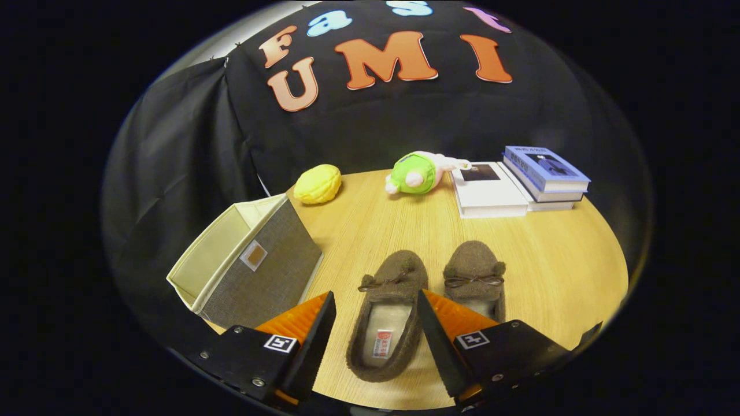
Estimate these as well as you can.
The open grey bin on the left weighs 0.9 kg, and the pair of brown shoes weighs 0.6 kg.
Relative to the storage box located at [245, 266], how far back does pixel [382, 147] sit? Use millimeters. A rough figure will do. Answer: ~546 mm
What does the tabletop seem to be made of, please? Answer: Light-coloured wood
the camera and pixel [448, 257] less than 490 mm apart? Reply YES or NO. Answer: YES
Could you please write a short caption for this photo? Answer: A gripper reaches towards a pair of brown shoes on a table, with a bin, soft toys and books around them.
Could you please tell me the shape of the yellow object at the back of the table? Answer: Rounded, like an oval
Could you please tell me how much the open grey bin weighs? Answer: The open grey bin weighs 0.9 kg.
